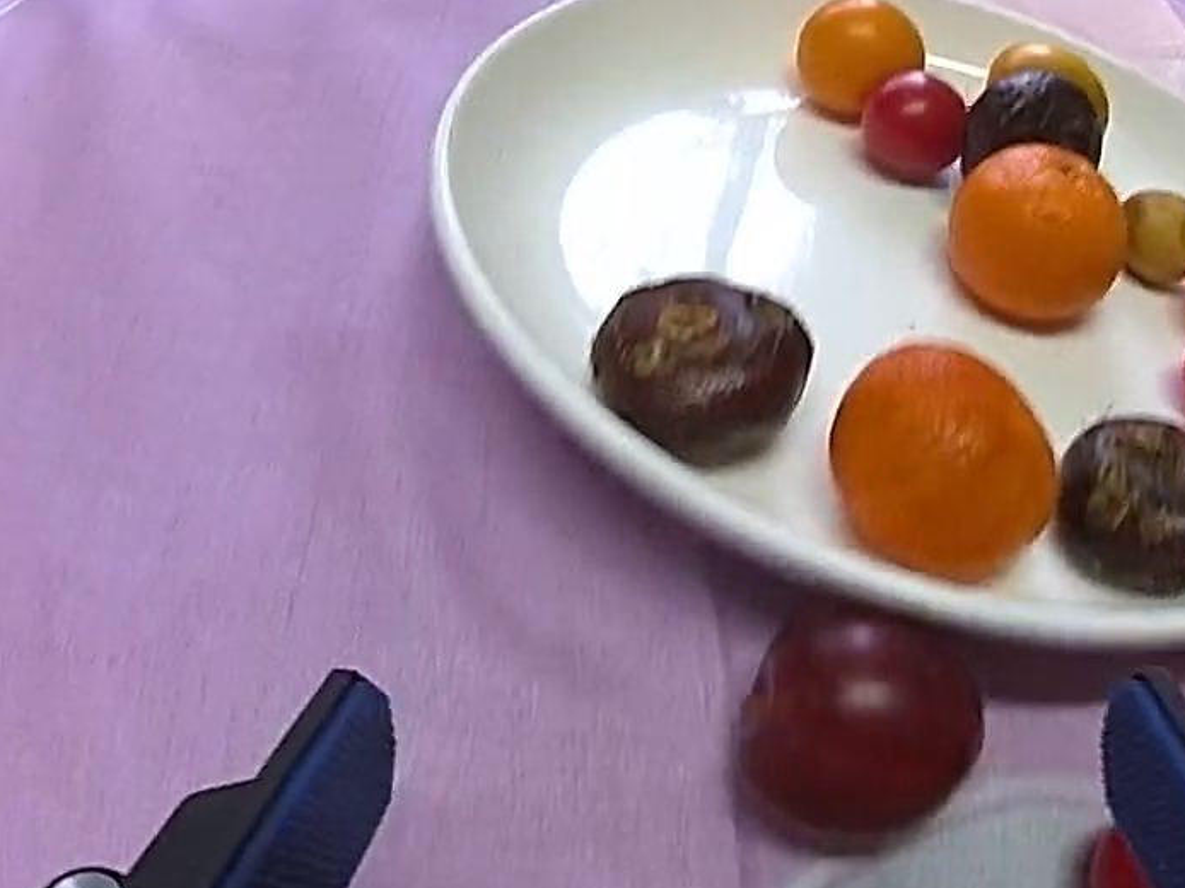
1. Looking at this photo directly, which side of the picture is the dark red plum on, left or right?
(A) right
(B) left
(A)
2. If someone blew on the dark red plum from the side facing away from the middle of the photo, which way would it drift in the image, right or left?
(A) right
(B) left
(B)
